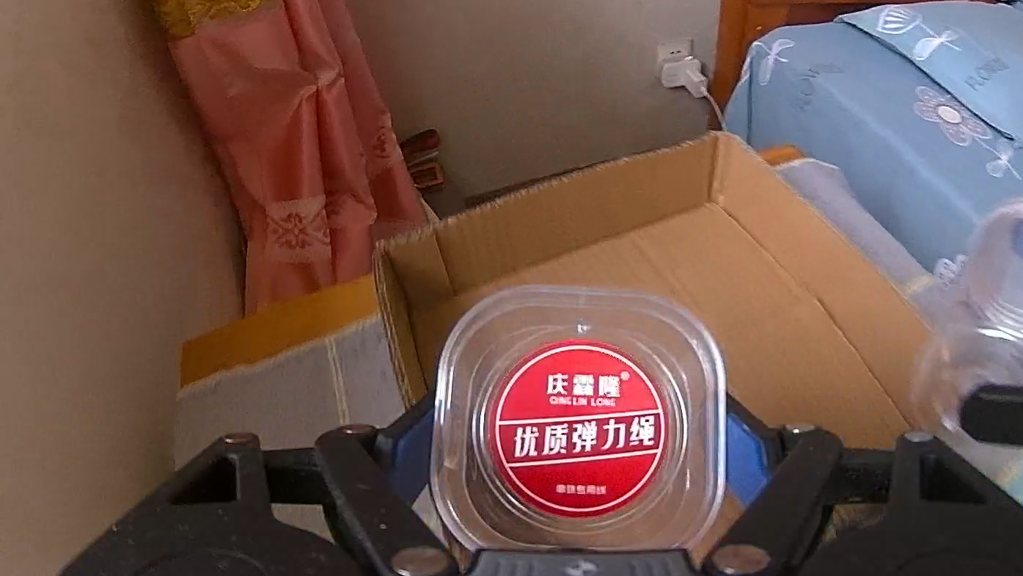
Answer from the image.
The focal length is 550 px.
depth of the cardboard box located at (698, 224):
38.7 centimeters.
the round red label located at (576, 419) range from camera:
12.5 centimeters.
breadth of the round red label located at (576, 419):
4.2 centimeters.
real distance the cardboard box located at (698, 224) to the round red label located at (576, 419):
28.3 centimeters.
